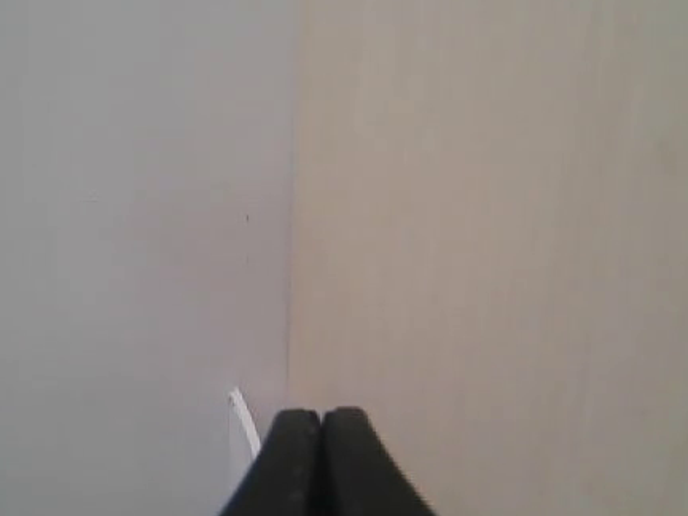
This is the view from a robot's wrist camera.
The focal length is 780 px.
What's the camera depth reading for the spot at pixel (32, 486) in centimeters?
68.3 cm
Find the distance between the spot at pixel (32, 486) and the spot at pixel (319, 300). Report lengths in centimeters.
30.8 cm
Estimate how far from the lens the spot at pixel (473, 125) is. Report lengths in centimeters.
38.7 cm
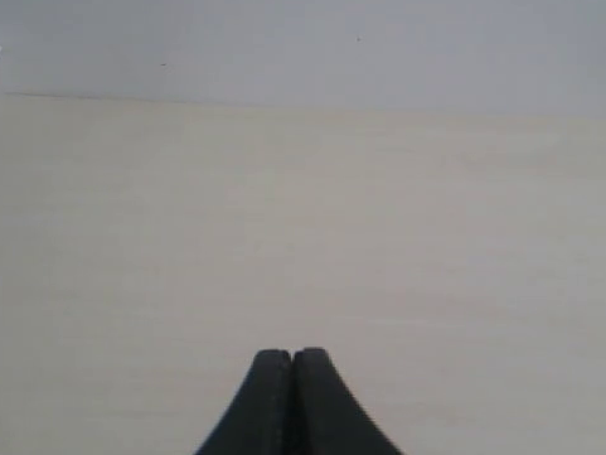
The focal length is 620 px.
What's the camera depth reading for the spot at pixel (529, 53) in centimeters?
65.6 cm
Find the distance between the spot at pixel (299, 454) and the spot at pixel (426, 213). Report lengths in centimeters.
42.9 cm
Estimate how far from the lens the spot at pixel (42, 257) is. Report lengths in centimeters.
42.5 cm
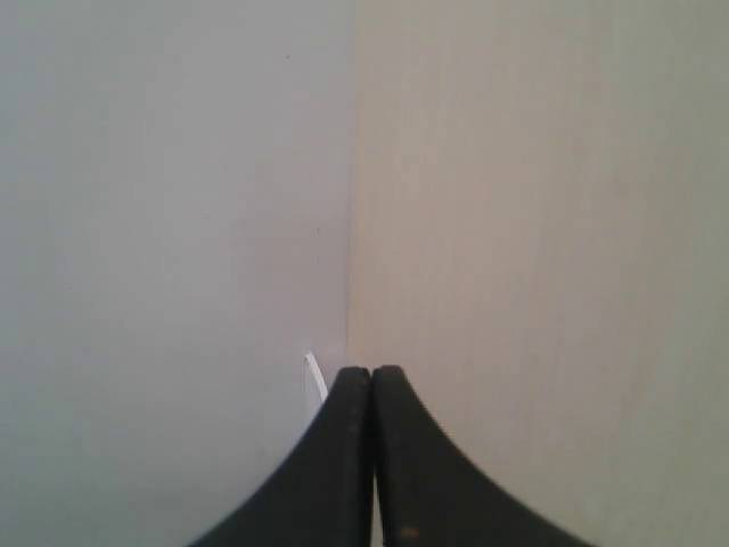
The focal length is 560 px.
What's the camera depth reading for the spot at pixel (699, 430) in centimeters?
23.3 cm
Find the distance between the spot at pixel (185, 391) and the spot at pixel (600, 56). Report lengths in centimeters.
59.3 cm
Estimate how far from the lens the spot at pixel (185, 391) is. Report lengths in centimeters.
68.7 cm
